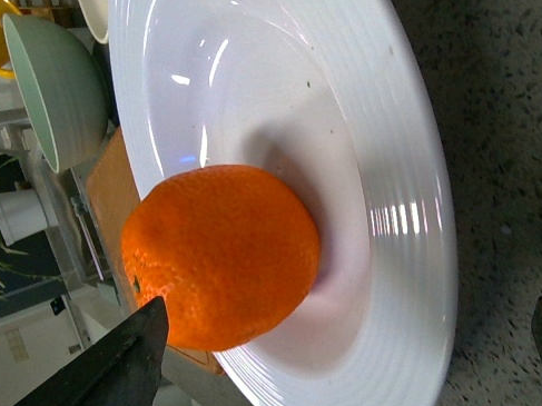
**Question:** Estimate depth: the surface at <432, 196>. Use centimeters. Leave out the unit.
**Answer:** 8.5

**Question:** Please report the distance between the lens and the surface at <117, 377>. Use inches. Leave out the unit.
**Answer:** 3.1

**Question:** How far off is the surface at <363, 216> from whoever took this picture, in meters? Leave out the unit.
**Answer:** 0.142

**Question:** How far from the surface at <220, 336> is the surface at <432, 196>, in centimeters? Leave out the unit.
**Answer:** 9.2

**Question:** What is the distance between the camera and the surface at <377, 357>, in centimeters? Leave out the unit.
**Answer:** 12.1

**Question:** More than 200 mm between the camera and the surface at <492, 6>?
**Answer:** No

